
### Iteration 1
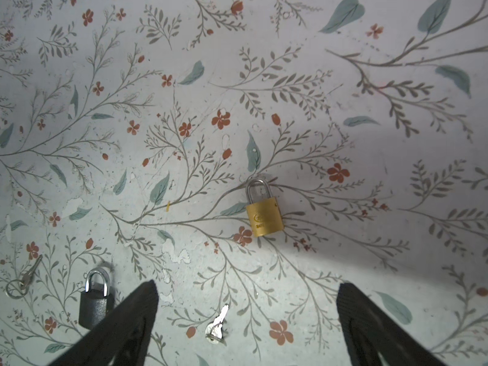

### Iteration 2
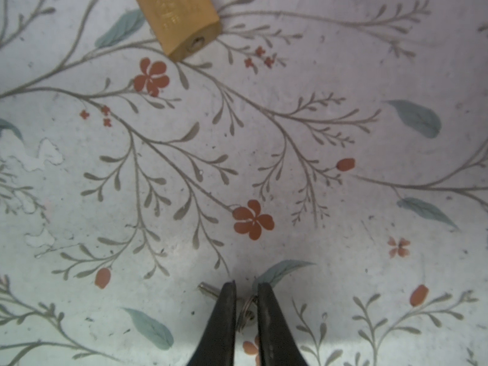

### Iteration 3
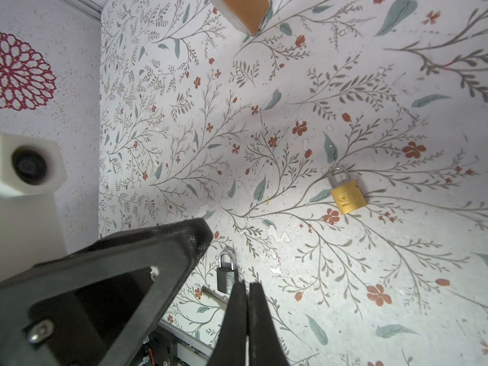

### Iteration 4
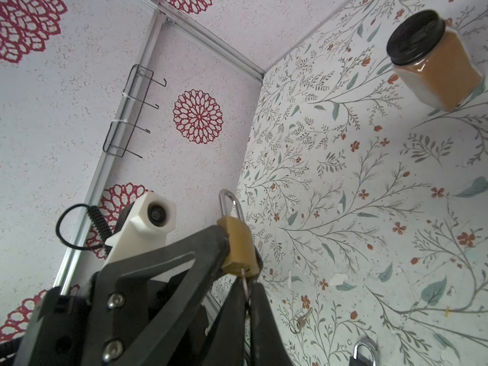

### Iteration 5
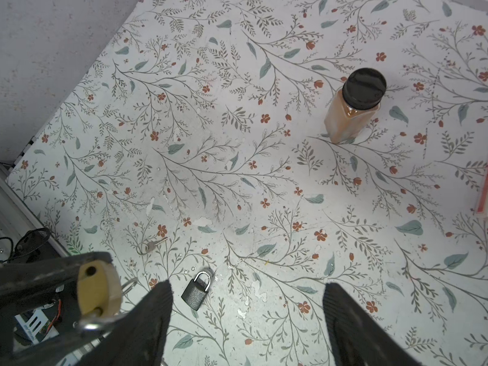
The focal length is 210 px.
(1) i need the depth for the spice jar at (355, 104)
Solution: Approx. 22.9 cm
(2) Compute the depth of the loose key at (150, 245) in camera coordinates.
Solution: Approx. 34.7 cm
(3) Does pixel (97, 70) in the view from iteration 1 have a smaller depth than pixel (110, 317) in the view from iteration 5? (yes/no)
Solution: No
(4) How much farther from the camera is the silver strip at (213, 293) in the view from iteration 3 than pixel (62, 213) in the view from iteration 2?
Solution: 20.4 cm
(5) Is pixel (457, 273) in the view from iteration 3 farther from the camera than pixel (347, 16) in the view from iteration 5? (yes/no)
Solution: No
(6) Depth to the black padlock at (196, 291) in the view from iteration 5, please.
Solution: Approx. 30.9 cm
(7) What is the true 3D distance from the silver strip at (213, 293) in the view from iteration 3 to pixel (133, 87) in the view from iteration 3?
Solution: Approx. 43.2 cm
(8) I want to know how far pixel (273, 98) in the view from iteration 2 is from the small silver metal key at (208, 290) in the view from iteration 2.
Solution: Approx. 8.9 cm
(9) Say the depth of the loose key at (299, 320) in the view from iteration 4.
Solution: Approx. 33.3 cm
